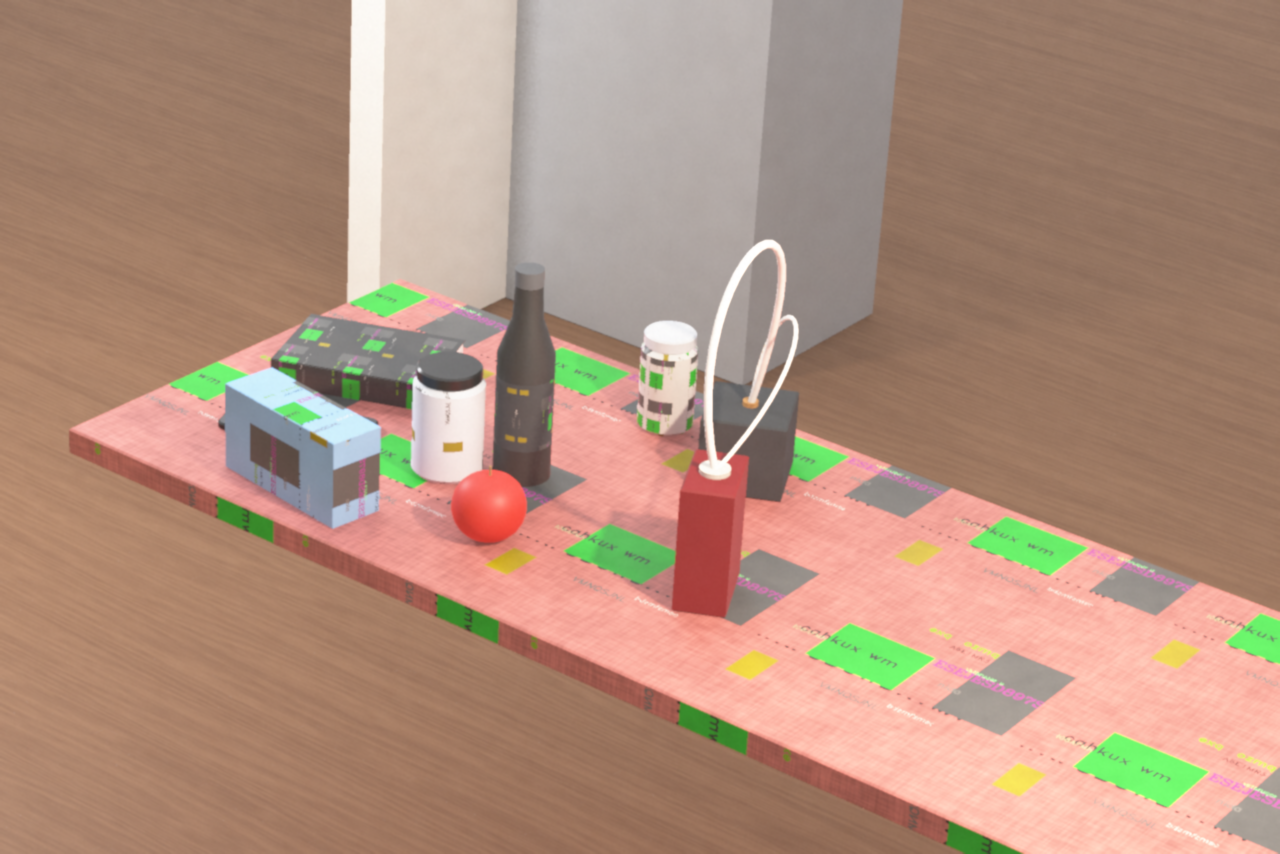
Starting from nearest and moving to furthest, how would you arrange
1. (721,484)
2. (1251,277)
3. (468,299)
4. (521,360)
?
(721,484), (521,360), (468,299), (1251,277)

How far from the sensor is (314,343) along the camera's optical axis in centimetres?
344.3

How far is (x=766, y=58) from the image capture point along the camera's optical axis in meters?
4.642

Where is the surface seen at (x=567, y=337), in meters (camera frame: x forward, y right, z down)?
(5.010, -0.114, -0.141)

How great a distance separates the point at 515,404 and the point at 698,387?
169.2 cm

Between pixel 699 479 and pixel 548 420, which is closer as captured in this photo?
pixel 699 479

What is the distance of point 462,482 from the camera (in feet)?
10.226

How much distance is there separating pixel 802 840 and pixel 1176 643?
2.872ft

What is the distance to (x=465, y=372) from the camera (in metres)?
3.197

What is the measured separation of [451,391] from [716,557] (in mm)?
359

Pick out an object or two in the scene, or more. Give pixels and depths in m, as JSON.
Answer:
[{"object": "bottle", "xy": [525, 385], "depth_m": 3.188}, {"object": "jar", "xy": [667, 379], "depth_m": 3.322}]

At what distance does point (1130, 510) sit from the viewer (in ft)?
15.077

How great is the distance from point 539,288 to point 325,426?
0.253m

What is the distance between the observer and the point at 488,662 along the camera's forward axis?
4.119m

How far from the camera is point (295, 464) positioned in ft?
10.345

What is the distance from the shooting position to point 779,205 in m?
4.800

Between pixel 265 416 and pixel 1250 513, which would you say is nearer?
pixel 265 416

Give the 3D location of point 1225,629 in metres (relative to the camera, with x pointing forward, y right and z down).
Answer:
(3.062, 0.565, 0.195)
